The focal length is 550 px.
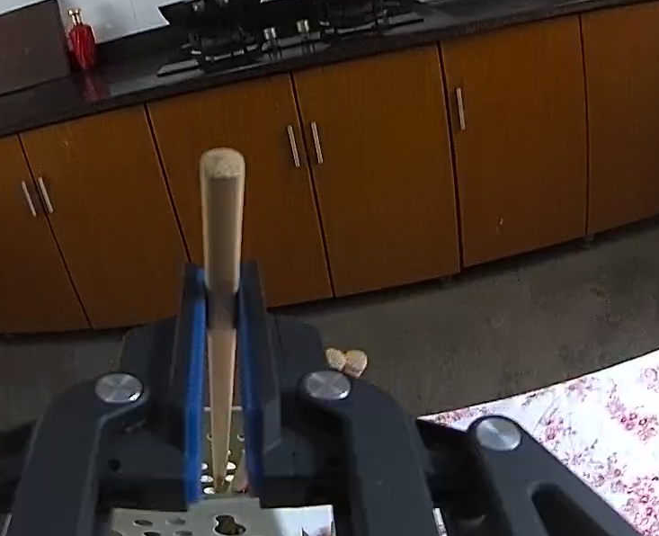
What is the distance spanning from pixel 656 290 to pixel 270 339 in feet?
5.300

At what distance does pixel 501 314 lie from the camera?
1495mm

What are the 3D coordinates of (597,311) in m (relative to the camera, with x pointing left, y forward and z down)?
(-0.739, 1.399, 0.152)

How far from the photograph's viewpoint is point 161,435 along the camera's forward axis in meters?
0.078

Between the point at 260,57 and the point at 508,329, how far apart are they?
3.170 ft

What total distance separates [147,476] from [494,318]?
1.499 m

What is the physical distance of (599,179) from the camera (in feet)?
4.882

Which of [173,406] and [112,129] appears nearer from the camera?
[173,406]

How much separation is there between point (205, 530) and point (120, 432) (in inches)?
8.92

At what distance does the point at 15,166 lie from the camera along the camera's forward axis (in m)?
1.327

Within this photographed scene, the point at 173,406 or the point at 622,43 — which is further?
the point at 622,43

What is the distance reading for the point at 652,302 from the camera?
4.475ft

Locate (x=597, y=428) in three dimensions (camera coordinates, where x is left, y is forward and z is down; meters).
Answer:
(-0.220, 0.401, 0.139)

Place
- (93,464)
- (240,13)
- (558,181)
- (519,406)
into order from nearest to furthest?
(93,464) → (519,406) → (240,13) → (558,181)

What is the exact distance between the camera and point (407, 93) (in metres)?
1.317

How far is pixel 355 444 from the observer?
7.5 centimetres

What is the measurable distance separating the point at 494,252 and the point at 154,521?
145.3cm

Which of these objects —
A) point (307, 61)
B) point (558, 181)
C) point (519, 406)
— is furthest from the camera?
point (558, 181)

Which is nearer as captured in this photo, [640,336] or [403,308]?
[640,336]

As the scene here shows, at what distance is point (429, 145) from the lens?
1.392m

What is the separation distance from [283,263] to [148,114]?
54.8 cm

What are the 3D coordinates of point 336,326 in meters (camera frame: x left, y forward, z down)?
(-0.023, 1.585, 0.169)

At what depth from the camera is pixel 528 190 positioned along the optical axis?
4.875 feet
